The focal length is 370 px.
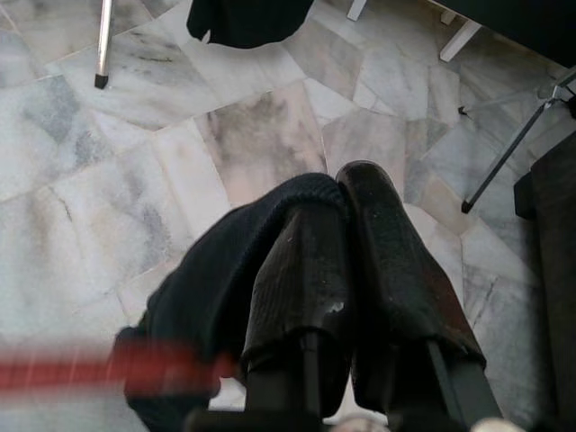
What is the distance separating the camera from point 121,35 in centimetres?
99.1

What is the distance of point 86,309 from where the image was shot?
0.719 m

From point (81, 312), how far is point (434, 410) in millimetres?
801

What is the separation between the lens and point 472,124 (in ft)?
4.222

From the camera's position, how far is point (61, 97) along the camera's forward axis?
0.870m

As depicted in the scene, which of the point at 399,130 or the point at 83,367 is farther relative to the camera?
the point at 399,130

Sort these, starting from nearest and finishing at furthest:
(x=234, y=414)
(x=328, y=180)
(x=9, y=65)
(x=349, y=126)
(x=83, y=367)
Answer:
1. (x=234, y=414)
2. (x=328, y=180)
3. (x=83, y=367)
4. (x=9, y=65)
5. (x=349, y=126)

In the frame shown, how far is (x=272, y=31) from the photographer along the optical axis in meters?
0.972

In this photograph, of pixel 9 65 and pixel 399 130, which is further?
pixel 399 130

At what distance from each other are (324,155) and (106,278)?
0.631 meters

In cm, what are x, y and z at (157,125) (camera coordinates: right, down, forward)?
(-33.4, -21.5, 91.4)

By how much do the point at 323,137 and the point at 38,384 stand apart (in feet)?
3.286

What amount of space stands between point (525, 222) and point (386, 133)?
20.94 inches

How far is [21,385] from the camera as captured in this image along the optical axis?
0.358 ft

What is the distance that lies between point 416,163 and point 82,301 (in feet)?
3.162

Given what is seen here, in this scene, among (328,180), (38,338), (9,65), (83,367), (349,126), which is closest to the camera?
(328,180)

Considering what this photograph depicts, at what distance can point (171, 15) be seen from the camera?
1.078m

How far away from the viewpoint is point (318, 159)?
1020 millimetres

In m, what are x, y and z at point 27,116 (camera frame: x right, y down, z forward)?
(-0.606, -0.217, 0.829)

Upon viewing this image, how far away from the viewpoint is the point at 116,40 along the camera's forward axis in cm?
98.0

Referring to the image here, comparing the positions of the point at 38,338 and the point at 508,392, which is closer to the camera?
the point at 38,338

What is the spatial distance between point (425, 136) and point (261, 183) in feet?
1.978

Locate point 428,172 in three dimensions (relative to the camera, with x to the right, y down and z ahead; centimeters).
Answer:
(43.1, -11.9, 112.9)
